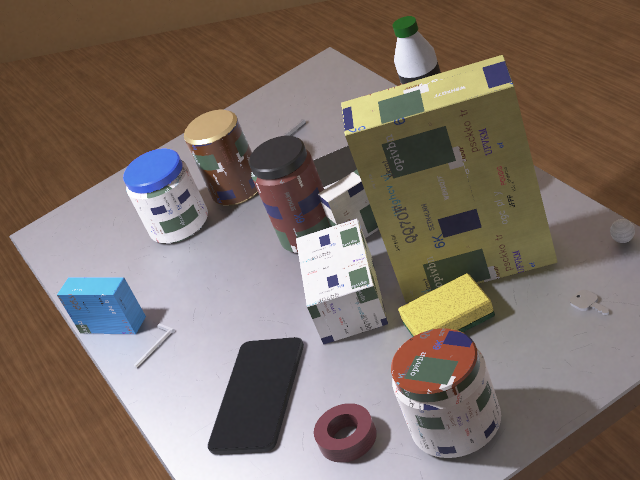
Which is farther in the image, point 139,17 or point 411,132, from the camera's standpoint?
point 139,17

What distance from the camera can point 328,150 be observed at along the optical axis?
1.567 metres

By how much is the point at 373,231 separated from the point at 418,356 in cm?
34.1

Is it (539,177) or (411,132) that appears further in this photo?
(539,177)

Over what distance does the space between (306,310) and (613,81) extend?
1812 mm

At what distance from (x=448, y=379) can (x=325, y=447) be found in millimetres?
161

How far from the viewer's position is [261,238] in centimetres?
146.1

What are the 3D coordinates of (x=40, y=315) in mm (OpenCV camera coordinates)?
(-703, 190, 2900)

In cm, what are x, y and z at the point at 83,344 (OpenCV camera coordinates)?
(-28.9, 12.8, 140.9)

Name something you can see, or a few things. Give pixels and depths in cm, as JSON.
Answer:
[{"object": "box", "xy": [450, 177], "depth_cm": 118.1}]

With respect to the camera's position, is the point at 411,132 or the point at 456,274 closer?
the point at 411,132

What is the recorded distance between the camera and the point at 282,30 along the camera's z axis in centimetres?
367.9

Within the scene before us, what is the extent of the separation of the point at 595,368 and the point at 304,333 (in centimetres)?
33.5

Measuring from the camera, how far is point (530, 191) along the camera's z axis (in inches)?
47.08

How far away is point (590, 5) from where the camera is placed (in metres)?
3.214

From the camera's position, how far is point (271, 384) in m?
1.239

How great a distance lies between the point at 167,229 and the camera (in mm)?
1492

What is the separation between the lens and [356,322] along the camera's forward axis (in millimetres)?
1259
